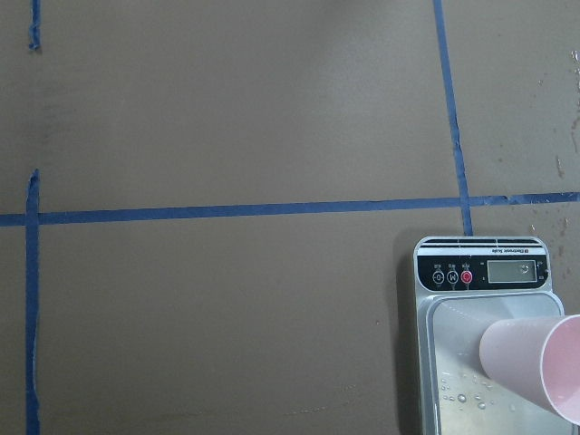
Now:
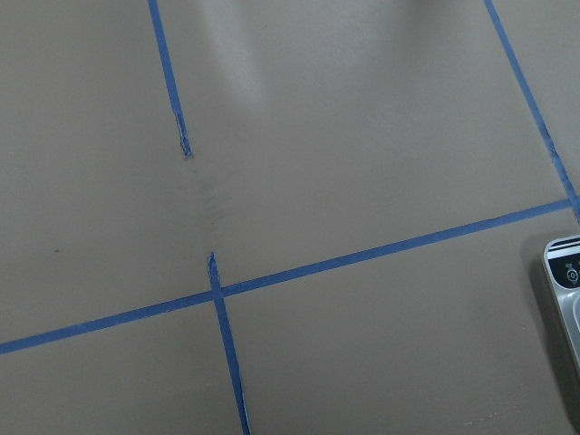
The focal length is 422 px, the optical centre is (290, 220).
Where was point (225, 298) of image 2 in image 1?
[40, 226]
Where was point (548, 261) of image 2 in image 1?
[417, 257]
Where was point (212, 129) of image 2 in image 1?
[73, 25]
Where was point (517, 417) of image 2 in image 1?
[345, 415]
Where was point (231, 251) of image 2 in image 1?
[61, 173]
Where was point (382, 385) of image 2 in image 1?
[204, 357]
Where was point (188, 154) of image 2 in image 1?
[34, 47]
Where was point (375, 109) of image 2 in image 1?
[275, 50]
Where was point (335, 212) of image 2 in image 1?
[199, 155]
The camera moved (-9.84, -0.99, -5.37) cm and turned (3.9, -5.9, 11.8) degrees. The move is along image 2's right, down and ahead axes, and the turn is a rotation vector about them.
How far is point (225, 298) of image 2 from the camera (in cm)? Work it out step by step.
In image 1: (40, 226)
Lens distortion: small
With the camera's turn undone = (40, 226) rotated by (-3.9, 5.9, -11.8) degrees = (103, 298)
Parallax in x = 103 - 225 = -122 px
Pixels from centre = 103 - 290 = -187 px
Depth = (focal length × move right - pixels from centre × move ahead) / parallax = (422 × (-9.84) - (-187) × (-5.37)) / (-122) = (-4152.48 - 1004.19) / (-122) = -5156.67 / (-122) = 42.3 cm
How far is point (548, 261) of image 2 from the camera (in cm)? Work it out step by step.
In image 1: (417, 257)
Lens distortion: small
With the camera's turn undone = (417, 257) rotated by (-3.9, 5.9, -11.8) degrees = (475, 255)
Parallax in x = 475 - 548 = -73 px
Pixels from centre = 475 - 290 = 185 px
Depth = (focal length × move right - pixels from centre × move ahead) / parallax = (422 × (-9.84) - 185 × (-5.37)) / (-73) = (-4152.48 - (-993.45)) / (-73) = -3159.03 / (-73) = 43.3 cm
